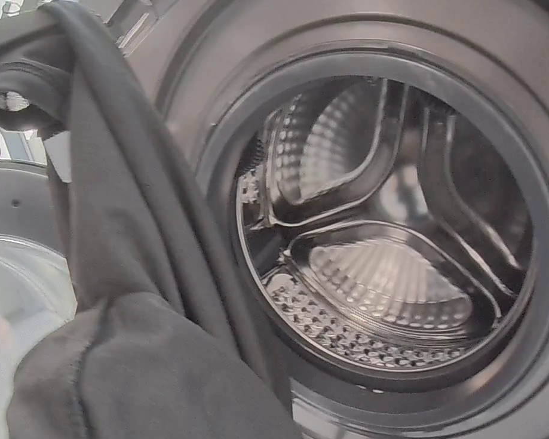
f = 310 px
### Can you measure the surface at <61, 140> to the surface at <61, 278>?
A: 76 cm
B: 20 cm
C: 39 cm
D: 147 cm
B

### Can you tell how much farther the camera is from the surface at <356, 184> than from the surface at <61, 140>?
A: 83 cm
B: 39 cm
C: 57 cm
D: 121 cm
B

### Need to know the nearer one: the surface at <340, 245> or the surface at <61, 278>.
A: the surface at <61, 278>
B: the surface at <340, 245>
A

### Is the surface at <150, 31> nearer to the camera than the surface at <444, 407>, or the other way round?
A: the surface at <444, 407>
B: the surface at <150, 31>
A

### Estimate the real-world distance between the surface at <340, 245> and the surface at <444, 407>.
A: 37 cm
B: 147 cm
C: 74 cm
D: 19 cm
A

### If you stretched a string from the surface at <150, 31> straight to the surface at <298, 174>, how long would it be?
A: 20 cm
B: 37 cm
B

